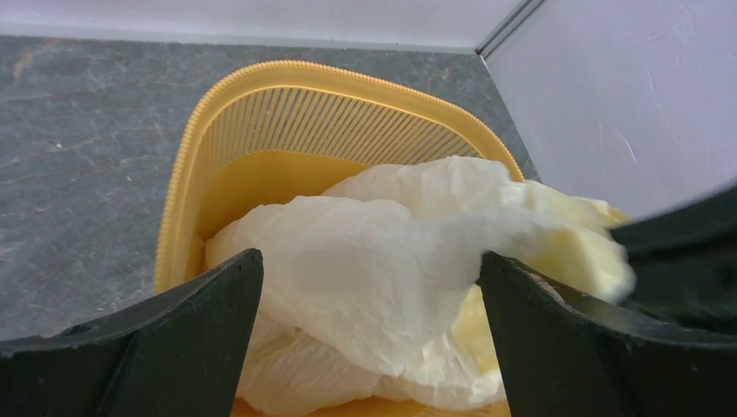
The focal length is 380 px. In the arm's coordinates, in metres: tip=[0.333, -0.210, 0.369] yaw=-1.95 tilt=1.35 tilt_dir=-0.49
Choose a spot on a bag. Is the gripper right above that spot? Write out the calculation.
Bag: at (365, 261)
Going straight down, the gripper lands at: (337, 279)
Offset right in the picture ~ 0.008 m
Offset up in the picture ~ 0.005 m
Picture right, in the arm's axes = (cos(yaw), sin(yaw)) = (cos(-1.95), sin(-1.95)) = (-0.370, -0.929)
Picture up, in the arm's axes = (-sin(yaw), cos(yaw)) = (0.929, -0.370)
Move = offset right * picture right + offset up * picture up = 0.008 * (-0.370, -0.929) + 0.005 * (0.929, -0.370) = (0.002, -0.009) m
Target = tip + move = (0.333, -0.210) + (0.002, -0.009) = (0.335, -0.219) m
Length of the move = sqrt(0.002**2 + (-0.009)**2) = 0.009 m
Lined up (within 0.02 m)? 0.009 < 0.02, so yes
